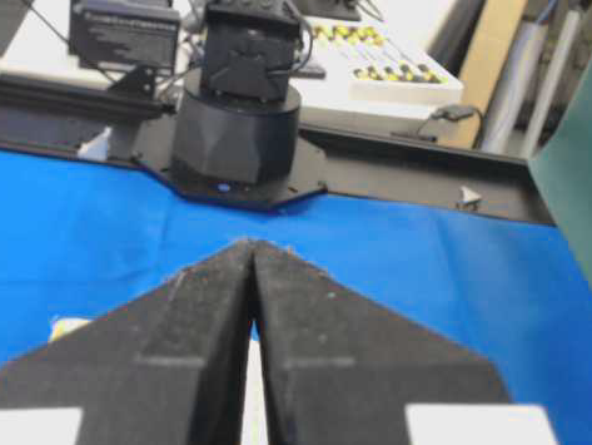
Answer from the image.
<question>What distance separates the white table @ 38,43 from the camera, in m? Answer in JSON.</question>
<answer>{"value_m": 1.082}</answer>
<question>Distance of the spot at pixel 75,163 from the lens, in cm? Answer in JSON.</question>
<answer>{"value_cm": 76.6}</answer>
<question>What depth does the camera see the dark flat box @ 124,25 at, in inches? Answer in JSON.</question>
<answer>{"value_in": 40.5}</answer>
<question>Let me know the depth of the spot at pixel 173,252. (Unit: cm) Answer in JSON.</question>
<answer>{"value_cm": 65.7}</answer>
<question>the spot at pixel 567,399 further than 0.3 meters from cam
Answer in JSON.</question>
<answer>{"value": true}</answer>
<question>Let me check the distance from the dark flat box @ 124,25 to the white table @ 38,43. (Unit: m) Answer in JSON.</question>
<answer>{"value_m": 0.139}</answer>
